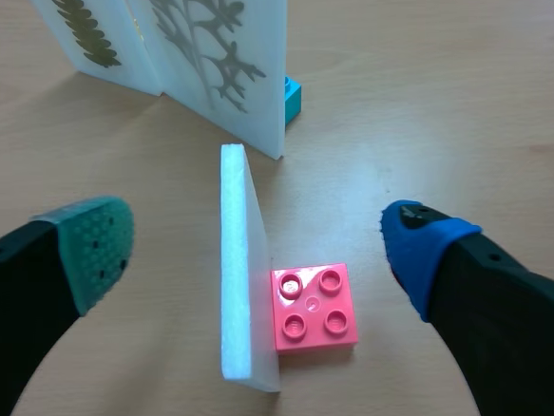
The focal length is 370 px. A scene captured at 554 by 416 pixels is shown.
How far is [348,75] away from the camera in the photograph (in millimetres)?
233

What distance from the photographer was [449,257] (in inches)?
3.59

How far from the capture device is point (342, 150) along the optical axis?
20.7 centimetres

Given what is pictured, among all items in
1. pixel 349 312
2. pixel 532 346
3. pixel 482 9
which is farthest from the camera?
pixel 482 9

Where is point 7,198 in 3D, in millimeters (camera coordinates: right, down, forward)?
(-147, -5, 206)

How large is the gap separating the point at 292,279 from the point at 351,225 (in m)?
0.050

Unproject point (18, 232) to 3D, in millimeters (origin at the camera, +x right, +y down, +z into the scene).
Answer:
(-60, 6, 88)

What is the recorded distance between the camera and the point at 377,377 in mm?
154

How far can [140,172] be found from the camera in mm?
209

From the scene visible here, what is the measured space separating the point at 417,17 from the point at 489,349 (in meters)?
0.248

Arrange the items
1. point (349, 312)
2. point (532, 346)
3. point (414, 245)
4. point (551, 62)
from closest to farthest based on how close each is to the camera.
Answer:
point (532, 346)
point (414, 245)
point (349, 312)
point (551, 62)

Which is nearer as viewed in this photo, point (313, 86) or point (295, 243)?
point (295, 243)

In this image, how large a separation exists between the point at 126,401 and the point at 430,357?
129mm

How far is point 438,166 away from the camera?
19.9 centimetres

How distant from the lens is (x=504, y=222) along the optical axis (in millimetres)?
182

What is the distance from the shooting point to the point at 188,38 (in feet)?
0.566

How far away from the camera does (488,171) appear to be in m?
0.195

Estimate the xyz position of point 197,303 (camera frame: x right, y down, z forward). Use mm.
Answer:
(-37, 44, 173)

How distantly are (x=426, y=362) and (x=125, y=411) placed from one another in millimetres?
127

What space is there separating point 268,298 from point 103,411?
0.298 ft

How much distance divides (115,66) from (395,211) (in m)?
0.193

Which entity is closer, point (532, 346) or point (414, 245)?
point (532, 346)
